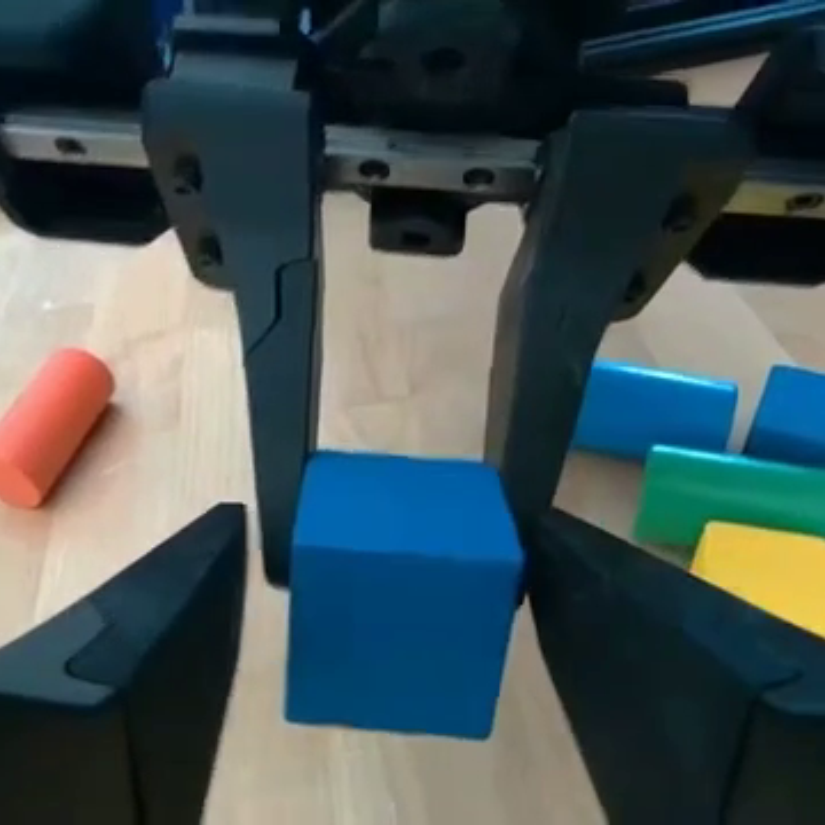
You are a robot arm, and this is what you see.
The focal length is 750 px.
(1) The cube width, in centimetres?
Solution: 2.9 cm
